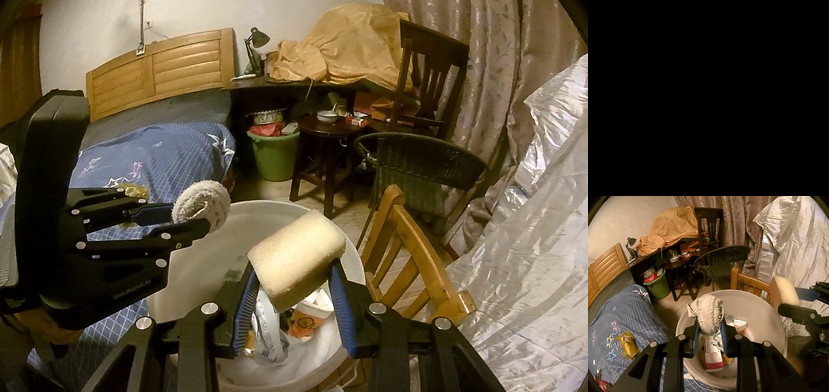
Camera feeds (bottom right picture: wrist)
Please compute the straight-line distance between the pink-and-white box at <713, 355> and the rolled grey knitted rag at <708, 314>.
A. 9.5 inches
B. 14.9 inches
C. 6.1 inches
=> A. 9.5 inches
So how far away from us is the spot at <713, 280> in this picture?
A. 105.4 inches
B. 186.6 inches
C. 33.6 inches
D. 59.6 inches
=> C. 33.6 inches
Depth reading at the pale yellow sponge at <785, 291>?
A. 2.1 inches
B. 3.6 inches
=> B. 3.6 inches
